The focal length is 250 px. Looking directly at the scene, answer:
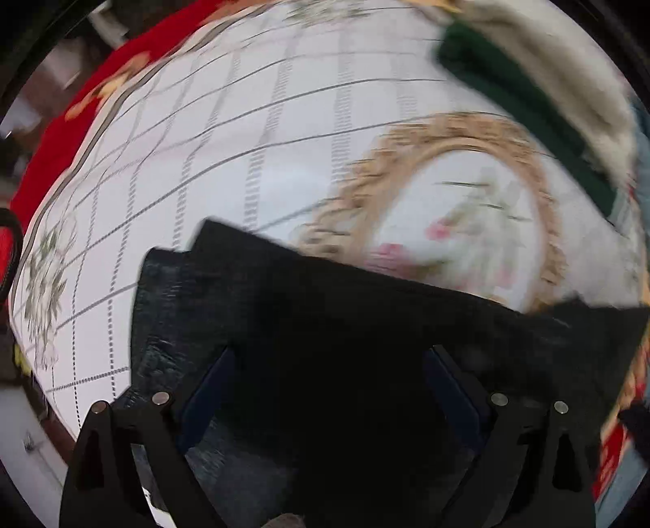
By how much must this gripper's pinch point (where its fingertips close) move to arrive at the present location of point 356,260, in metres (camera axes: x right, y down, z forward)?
(0.019, -0.042, 0.025)

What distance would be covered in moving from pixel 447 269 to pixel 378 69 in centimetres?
18.4

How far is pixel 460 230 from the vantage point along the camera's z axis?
15.8cm

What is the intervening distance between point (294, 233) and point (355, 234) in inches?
1.45

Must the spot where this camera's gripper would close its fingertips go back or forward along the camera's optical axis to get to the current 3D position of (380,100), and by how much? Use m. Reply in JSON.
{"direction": "forward", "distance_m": 0.036}

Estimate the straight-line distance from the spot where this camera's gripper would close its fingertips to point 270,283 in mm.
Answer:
42

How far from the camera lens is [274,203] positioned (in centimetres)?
15.3

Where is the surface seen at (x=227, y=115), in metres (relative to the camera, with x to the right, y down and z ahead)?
(-0.076, -0.121, 0.159)

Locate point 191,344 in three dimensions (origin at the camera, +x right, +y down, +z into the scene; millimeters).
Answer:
(-79, 42, 130)

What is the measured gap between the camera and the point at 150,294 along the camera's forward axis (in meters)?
0.140

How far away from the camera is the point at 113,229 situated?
0.479 feet

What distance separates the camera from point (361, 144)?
16.0cm

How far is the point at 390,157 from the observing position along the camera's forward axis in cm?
16.0

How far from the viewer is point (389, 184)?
0.517 feet

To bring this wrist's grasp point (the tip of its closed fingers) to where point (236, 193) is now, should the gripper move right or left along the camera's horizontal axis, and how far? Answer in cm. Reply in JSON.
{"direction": "left", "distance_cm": 5.7}

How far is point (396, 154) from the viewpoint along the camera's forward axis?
16.0 centimetres

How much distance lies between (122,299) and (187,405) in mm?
131

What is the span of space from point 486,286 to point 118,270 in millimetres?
271

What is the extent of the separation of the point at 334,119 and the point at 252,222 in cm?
9.6

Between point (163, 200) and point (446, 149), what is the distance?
0.703ft

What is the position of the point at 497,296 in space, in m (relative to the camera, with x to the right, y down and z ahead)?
(0.128, 0.018, 0.157)

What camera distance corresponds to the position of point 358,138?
0.160m
